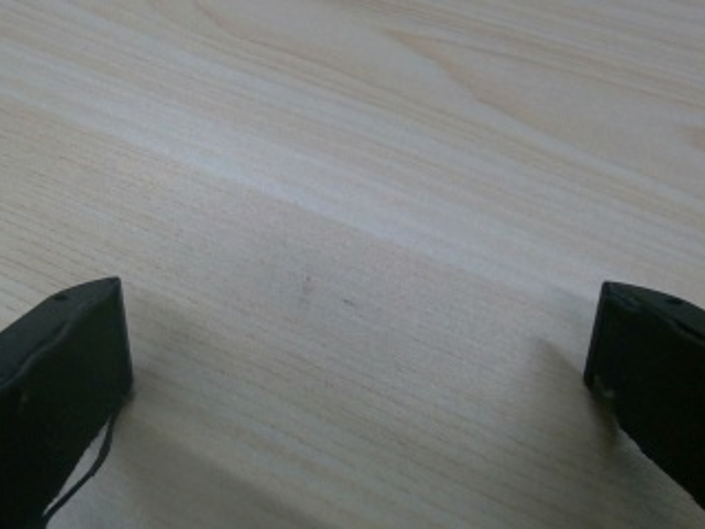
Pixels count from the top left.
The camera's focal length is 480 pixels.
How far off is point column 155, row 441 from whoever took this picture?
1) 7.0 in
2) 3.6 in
2)
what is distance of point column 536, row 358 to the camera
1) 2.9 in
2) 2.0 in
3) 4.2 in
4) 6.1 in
3)
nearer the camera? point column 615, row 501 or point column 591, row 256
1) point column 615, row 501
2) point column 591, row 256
1)
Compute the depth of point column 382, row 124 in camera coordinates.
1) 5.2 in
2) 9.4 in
1)
